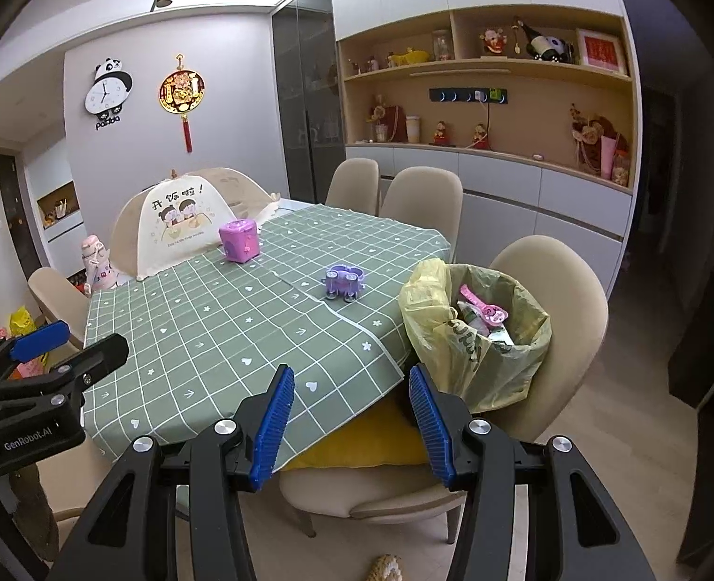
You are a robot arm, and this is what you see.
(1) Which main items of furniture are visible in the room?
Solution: A table, chairs and cabinets.
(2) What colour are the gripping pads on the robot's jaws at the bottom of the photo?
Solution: The gripping pads are blue.
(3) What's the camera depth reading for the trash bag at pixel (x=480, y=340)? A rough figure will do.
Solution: 13 inches
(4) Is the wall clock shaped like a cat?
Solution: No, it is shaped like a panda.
